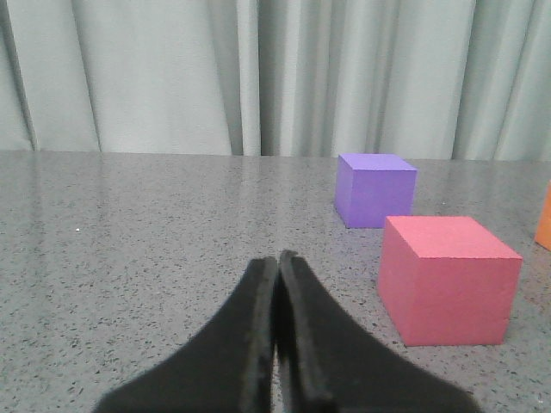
After spinning the image a half circle, would the purple cube seen at <375, 182> lie right or left of centre?

left

If something struck the pink-red cube seen at <446, 284> on its left as seen in the photo, would the pink-red cube seen at <446, 284> move toward the middle or the edge of the frame?

the edge

If the image were displayed upside down on a monitor, which of the pink-red cube seen at <446, 284> or the purple cube seen at <375, 182> would a viewer see further up the screen?

the pink-red cube

